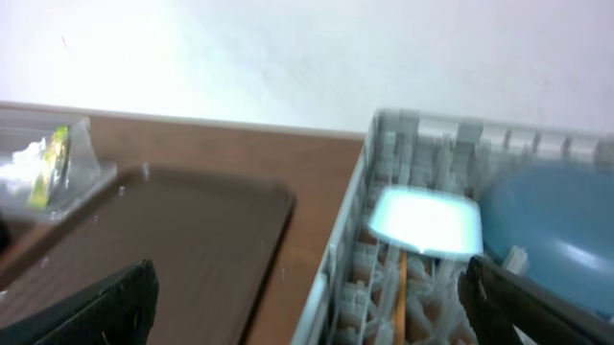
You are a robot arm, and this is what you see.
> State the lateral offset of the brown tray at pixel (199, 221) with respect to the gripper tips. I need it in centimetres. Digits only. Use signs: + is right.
-15.0
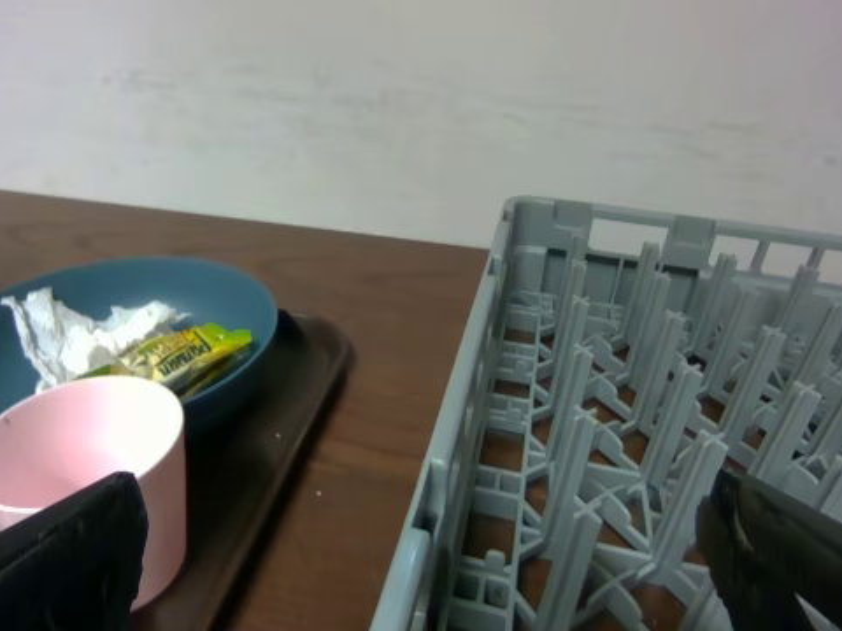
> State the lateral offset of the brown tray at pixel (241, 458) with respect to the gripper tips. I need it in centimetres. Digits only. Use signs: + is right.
-10.2
